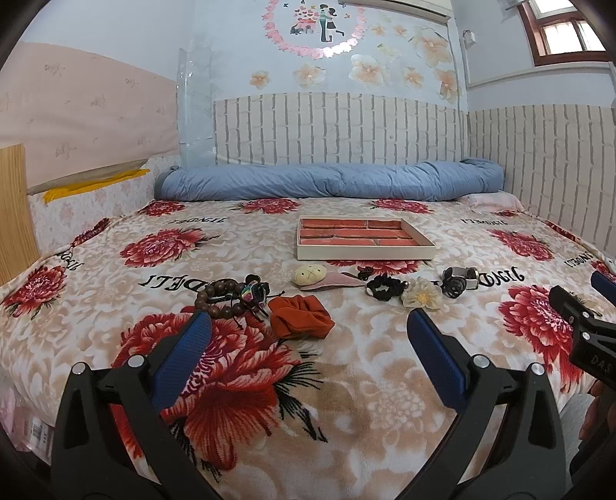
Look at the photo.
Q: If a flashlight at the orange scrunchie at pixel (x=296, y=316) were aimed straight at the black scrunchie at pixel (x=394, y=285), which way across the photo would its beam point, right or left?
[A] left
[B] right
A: [B]
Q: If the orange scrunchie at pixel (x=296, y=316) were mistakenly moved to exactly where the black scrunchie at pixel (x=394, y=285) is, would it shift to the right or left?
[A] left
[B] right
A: [B]
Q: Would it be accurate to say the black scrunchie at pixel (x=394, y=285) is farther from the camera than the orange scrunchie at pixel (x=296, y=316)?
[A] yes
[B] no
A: [A]
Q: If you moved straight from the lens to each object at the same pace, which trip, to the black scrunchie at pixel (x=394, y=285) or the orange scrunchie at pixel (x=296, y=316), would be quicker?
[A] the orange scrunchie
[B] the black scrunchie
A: [A]
